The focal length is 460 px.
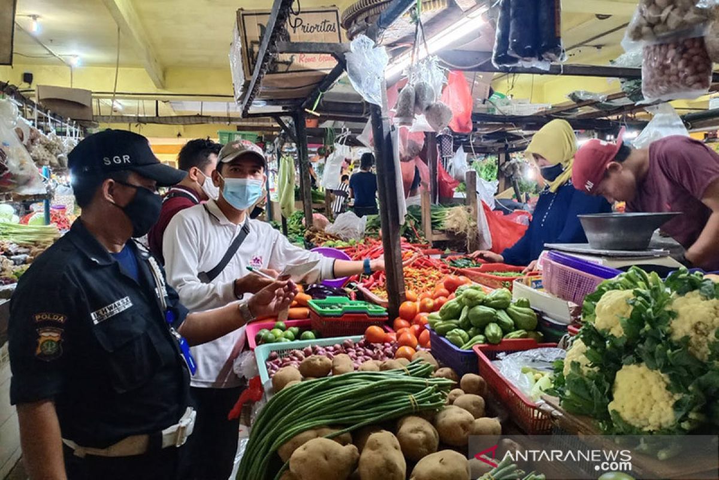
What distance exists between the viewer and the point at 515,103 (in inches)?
316

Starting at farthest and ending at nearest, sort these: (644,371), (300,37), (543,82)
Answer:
1. (543,82)
2. (300,37)
3. (644,371)

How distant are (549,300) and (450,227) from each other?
12.4 ft

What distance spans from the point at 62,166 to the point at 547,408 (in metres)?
7.71

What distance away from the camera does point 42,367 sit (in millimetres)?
1646

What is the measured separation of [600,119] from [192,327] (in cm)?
783

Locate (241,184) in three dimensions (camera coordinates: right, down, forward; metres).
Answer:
(-0.79, -0.37, 3.10)

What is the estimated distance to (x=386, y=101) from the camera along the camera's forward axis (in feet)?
10.2

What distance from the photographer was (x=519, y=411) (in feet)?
5.41

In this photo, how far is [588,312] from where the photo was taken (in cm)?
150

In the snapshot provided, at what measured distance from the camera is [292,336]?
3174mm

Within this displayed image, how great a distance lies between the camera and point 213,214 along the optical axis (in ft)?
9.91

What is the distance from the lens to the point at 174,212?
327 centimetres

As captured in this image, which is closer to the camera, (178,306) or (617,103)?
(178,306)

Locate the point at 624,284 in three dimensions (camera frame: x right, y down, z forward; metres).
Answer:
(0.84, 0.14, 1.47)

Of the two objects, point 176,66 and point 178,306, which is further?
point 176,66

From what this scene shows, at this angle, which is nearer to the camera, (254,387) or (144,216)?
(144,216)

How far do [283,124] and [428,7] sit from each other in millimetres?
4243

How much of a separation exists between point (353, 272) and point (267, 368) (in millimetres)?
1284

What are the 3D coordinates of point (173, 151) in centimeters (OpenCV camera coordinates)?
(-876, -416, 2175)

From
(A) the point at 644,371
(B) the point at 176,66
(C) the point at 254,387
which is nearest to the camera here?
(A) the point at 644,371

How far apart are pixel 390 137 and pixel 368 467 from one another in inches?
86.8

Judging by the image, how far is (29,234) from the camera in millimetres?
6594
